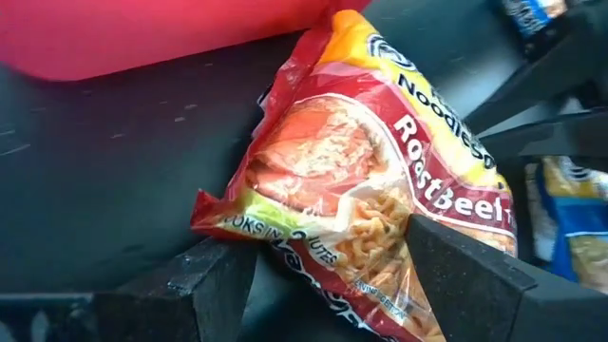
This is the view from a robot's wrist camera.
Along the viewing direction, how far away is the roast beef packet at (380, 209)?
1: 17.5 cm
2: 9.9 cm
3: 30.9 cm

2

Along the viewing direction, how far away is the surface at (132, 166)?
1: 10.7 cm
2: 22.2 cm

1

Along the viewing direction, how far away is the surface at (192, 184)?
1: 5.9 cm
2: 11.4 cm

2

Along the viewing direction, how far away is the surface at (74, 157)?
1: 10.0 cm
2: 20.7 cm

1

